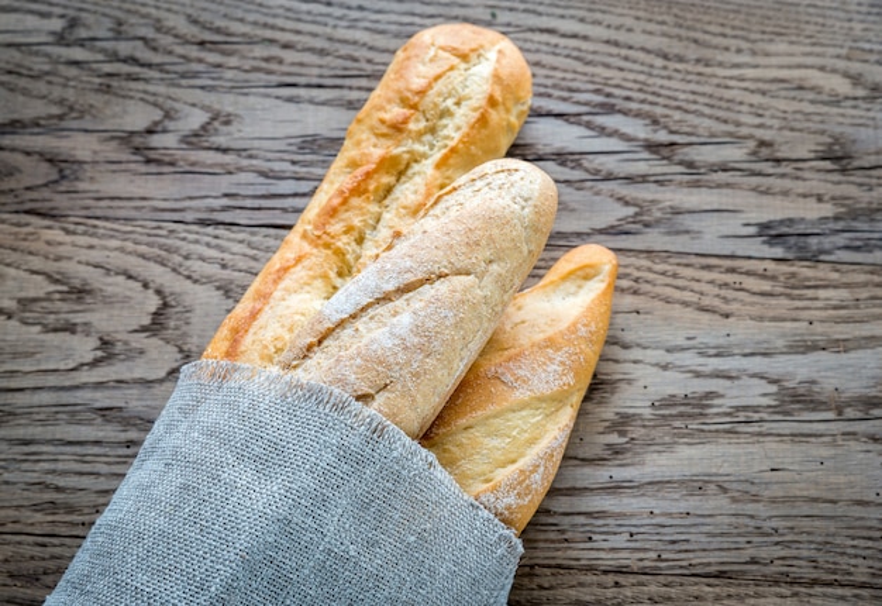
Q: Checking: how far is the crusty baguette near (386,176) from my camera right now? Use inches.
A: Approximately 23.9 inches.
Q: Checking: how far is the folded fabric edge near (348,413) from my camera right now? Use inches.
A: Approximately 20.9 inches.
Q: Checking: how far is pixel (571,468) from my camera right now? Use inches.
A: Approximately 25.3 inches.
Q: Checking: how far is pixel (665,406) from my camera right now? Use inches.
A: Approximately 25.5 inches.
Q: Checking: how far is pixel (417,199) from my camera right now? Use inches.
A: Approximately 23.7 inches.
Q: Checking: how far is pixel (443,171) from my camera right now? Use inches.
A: Approximately 23.9 inches.
